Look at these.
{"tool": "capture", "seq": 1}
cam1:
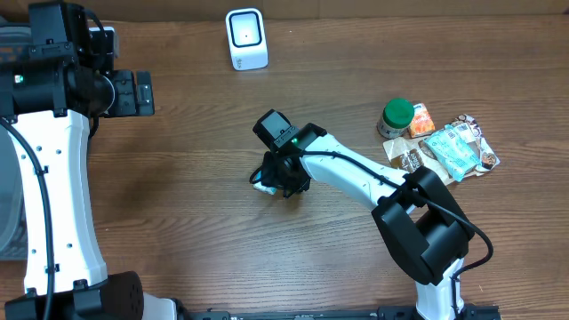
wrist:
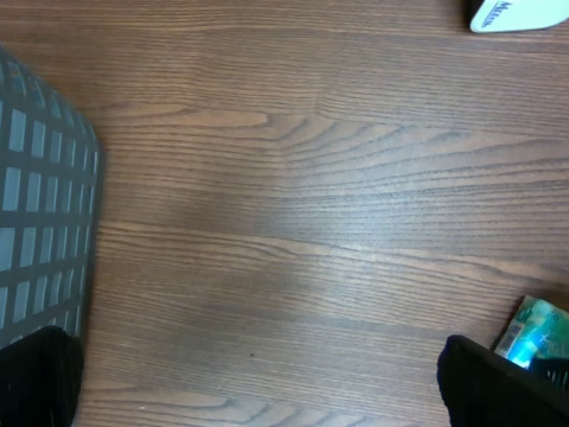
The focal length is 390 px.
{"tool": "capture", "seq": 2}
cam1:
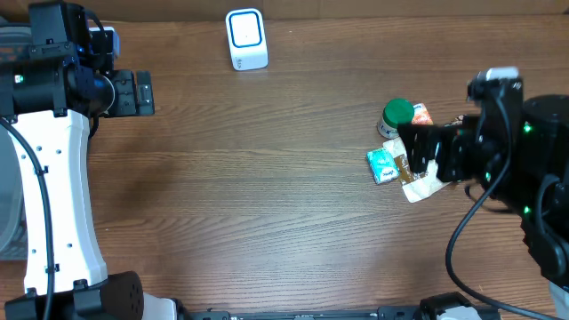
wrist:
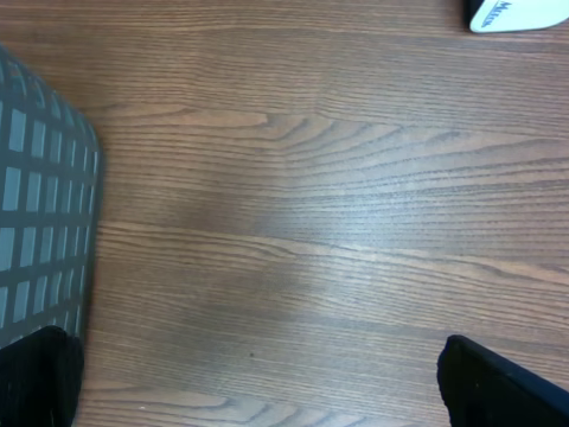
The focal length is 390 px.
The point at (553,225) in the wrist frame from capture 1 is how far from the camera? Measured from the camera, the point at (553,225) in the wrist frame from capture 1 is 38.1 cm away.
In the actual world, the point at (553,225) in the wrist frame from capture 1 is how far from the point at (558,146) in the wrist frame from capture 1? Straight-line distance, the point at (553,225) in the wrist frame from capture 1 to the point at (558,146) in the wrist frame from capture 1: 7.6 cm.
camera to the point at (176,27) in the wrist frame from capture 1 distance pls The camera is separated from the point at (176,27) in the wrist frame from capture 1 by 39.1 cm.
